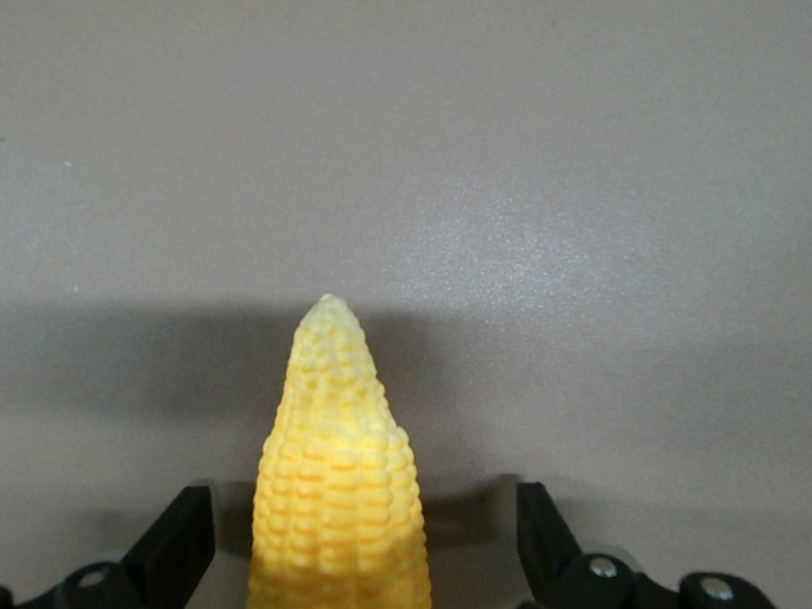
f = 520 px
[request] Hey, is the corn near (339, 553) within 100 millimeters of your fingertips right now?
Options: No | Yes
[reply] Yes
